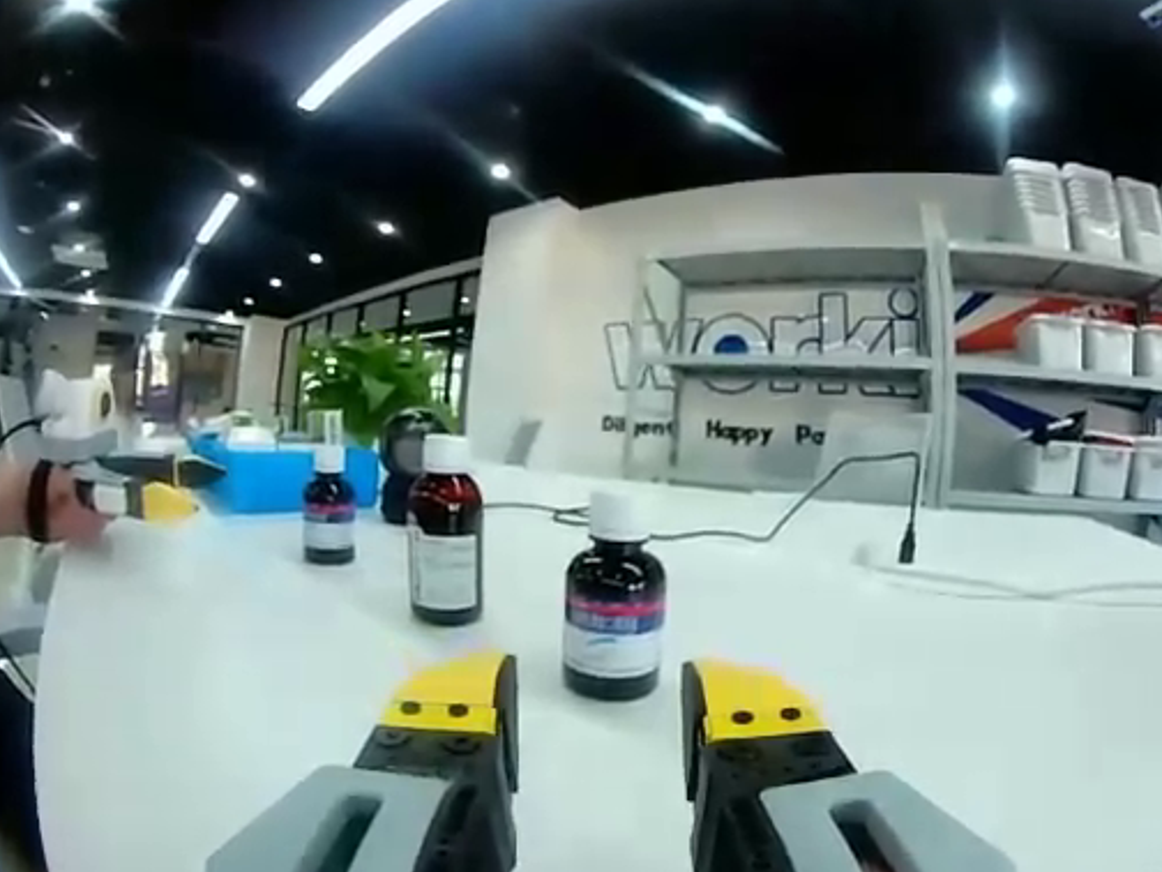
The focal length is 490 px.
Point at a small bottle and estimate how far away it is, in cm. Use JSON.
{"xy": [614, 580], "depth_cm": 20.2}
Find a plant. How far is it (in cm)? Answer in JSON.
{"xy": [370, 377], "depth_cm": 82.3}
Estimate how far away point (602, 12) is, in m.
1.80
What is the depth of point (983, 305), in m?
2.11
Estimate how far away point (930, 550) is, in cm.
49.1
